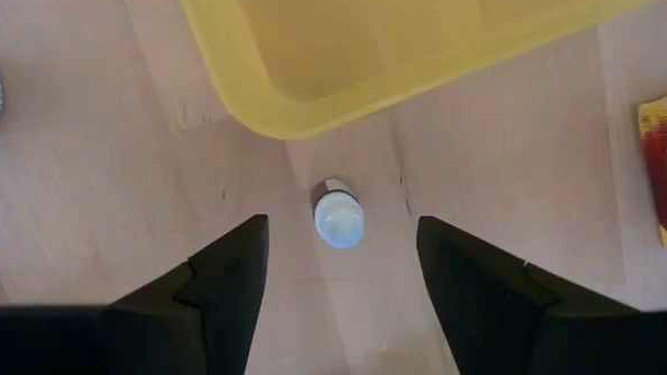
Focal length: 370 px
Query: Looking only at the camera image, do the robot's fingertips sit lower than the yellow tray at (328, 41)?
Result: Yes.
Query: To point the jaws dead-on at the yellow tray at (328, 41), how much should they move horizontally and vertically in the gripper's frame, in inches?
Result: Move the gripper 0.2 in left and 2.1 in up.
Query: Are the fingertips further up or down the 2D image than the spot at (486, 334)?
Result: In the 2D image, the fingertips appear further up.
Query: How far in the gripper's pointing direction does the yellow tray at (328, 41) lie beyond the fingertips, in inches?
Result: Around 2.5 in to go.
